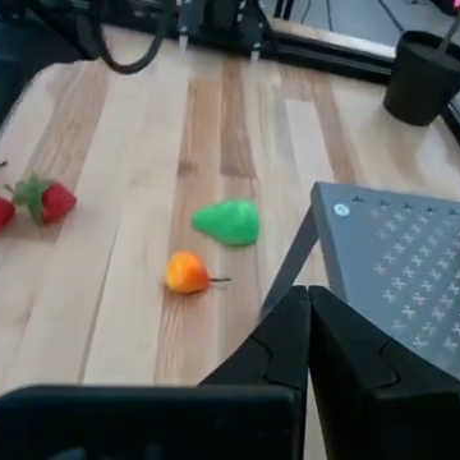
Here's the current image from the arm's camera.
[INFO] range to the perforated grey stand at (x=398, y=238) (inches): 8.9
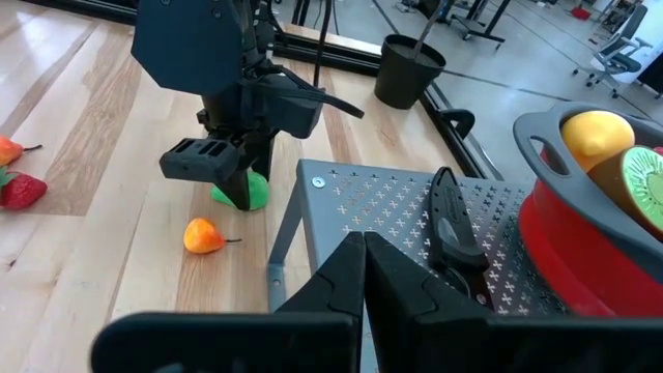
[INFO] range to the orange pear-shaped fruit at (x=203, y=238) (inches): 11.9
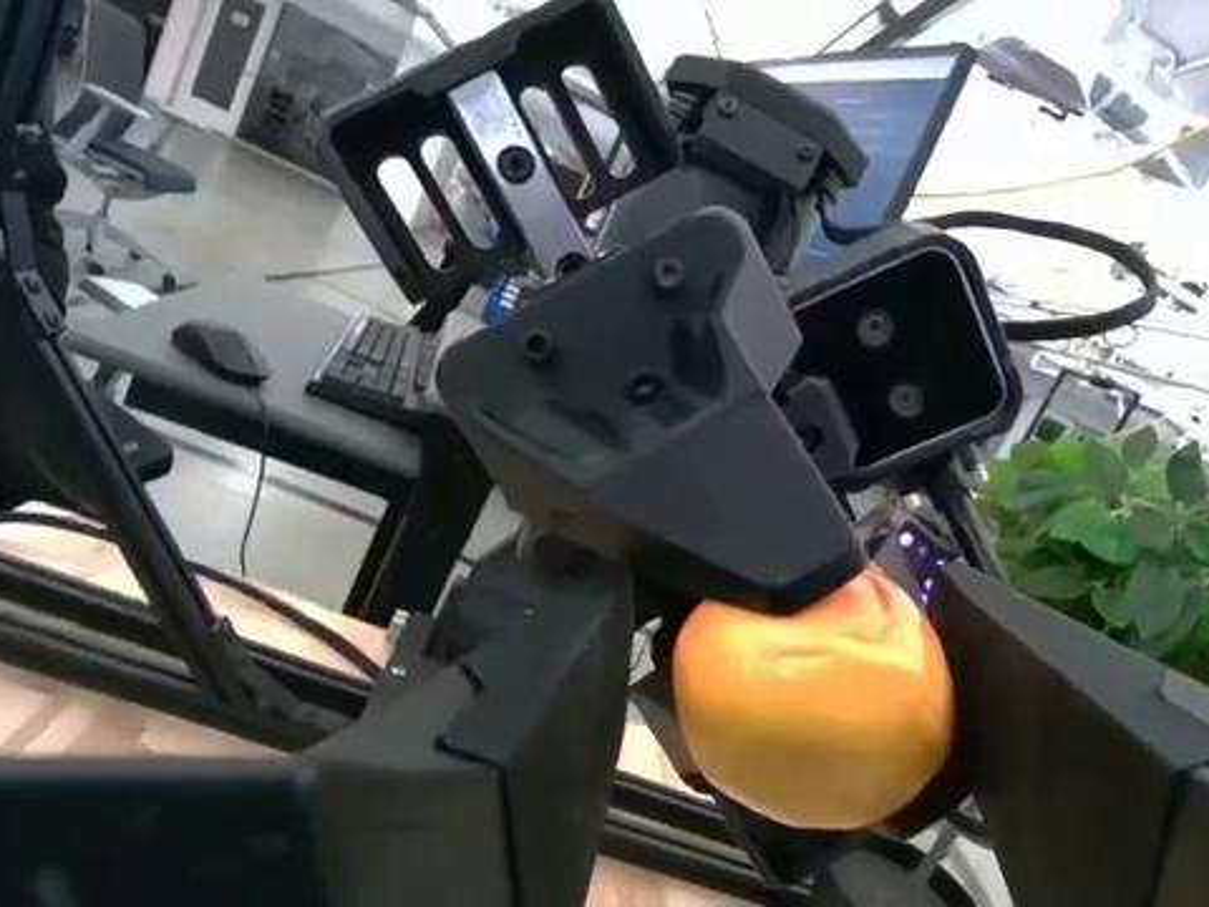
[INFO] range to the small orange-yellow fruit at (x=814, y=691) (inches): 3.4
